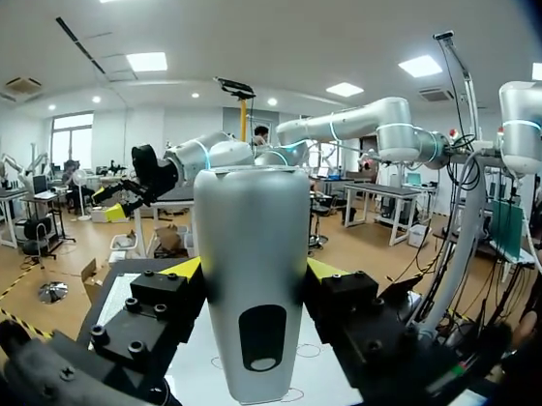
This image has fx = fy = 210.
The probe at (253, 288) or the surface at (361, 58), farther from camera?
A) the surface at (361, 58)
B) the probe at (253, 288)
A
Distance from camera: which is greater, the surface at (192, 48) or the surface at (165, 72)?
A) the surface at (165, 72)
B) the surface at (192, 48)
A
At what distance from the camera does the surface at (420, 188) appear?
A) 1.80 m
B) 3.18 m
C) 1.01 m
B
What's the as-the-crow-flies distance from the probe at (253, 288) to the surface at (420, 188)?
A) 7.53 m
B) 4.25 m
B
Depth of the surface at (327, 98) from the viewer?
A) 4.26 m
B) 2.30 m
A
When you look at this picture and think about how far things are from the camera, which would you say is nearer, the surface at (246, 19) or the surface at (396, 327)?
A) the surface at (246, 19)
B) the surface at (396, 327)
B
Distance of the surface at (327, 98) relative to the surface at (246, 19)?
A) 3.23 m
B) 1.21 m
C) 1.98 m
A
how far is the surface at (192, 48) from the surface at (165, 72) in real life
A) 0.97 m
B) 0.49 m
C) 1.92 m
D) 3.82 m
A
